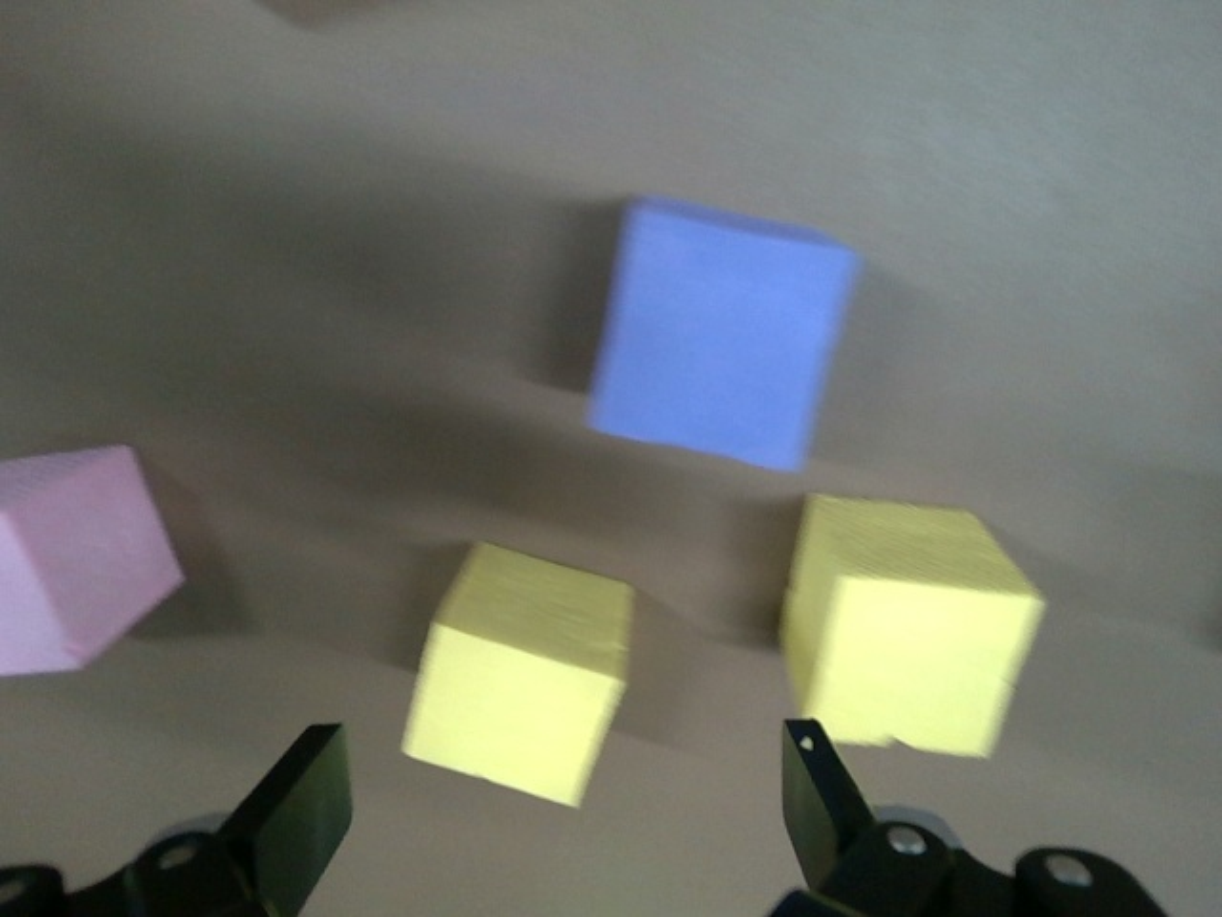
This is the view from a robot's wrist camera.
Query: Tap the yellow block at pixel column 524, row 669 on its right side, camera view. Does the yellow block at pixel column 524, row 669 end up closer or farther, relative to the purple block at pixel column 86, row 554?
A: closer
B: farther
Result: A
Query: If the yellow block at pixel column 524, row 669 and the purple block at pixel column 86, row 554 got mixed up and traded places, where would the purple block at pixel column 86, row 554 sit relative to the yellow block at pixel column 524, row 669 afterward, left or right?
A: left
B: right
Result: B
